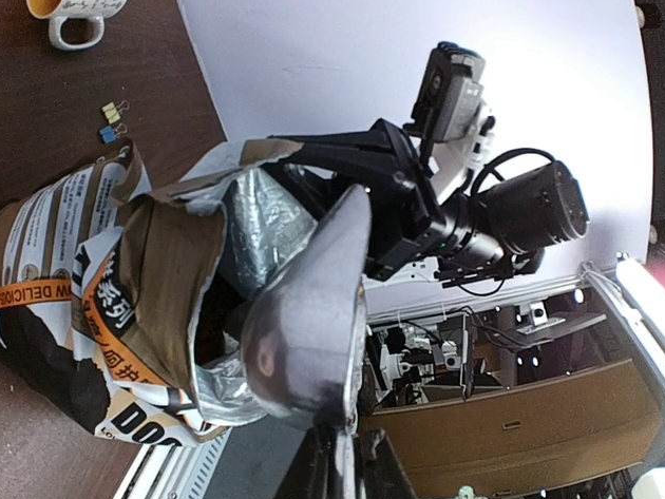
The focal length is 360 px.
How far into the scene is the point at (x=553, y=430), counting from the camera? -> The distance from the camera to the point at (x=553, y=430) is 208.1cm.
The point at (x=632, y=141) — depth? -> The point at (x=632, y=141) is at a depth of 58.3cm.
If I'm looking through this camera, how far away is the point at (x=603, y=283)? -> The distance between the camera and the point at (x=603, y=283) comes out to 65.0cm.
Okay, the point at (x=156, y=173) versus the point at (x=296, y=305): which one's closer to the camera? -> Of the point at (x=156, y=173) and the point at (x=296, y=305), the camera is closer to the point at (x=296, y=305).
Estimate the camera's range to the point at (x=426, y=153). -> In camera coordinates, the point at (x=426, y=153) has a depth of 21.0cm.
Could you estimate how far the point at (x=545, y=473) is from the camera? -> The point at (x=545, y=473) has a depth from the camera of 205.4cm.
